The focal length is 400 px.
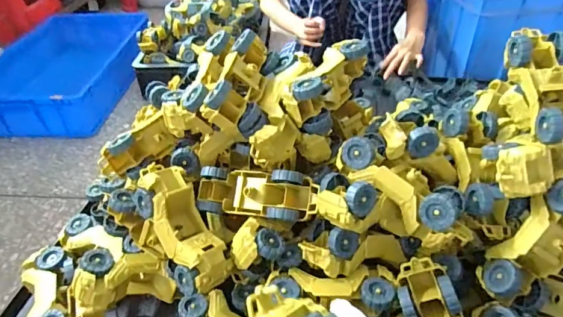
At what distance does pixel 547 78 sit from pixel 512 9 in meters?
0.598

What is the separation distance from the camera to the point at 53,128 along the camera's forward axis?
3.894ft

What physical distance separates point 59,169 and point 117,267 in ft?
2.116

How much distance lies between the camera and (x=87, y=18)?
1571mm

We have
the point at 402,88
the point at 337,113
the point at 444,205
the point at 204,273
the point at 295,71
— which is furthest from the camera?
the point at 402,88

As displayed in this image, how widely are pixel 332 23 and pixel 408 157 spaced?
841mm

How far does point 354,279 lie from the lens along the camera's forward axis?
492 mm

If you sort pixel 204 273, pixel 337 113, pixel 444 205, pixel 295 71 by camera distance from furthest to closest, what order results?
pixel 337 113, pixel 295 71, pixel 204 273, pixel 444 205

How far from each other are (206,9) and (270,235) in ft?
3.114

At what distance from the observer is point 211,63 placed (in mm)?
571

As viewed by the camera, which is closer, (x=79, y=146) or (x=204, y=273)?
(x=204, y=273)

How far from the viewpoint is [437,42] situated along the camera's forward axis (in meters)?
1.169

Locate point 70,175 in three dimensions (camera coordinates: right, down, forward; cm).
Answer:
(-54.9, 4.4, 104.5)

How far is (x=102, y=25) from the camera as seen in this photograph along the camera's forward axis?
1.564 metres

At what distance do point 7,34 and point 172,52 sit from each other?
2.865 feet

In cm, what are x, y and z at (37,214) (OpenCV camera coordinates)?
(-56.7, 13.1, 93.6)

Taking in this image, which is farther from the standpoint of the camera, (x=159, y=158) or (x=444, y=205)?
(x=159, y=158)

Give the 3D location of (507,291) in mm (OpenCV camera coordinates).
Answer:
(246, 144, 437)

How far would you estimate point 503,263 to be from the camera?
17.84 inches

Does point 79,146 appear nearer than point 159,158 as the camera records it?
No

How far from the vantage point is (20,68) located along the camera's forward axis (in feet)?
4.856

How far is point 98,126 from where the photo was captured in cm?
118.2

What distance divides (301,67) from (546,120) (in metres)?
0.298
